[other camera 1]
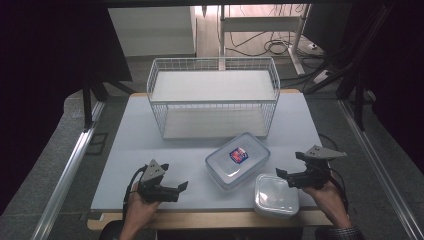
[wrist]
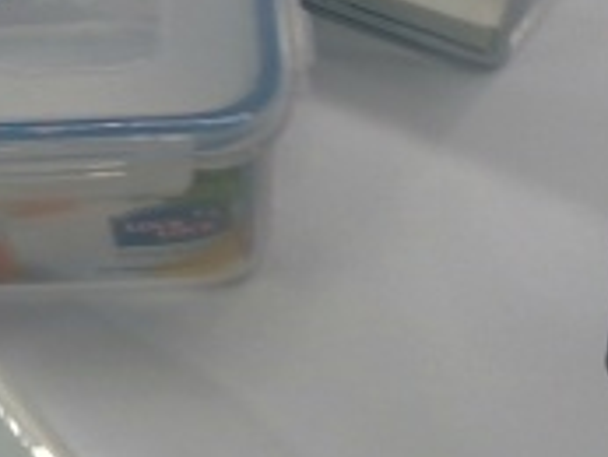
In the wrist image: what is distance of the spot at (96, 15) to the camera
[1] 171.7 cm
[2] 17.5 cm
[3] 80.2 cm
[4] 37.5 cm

2

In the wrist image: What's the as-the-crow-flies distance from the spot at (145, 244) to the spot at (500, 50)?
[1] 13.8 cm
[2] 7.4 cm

1

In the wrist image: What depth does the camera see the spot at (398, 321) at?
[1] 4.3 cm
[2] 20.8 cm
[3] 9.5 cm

2

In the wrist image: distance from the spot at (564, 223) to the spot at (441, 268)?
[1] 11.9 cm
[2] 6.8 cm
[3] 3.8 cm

3

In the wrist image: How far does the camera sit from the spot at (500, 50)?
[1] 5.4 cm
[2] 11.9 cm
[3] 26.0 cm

3

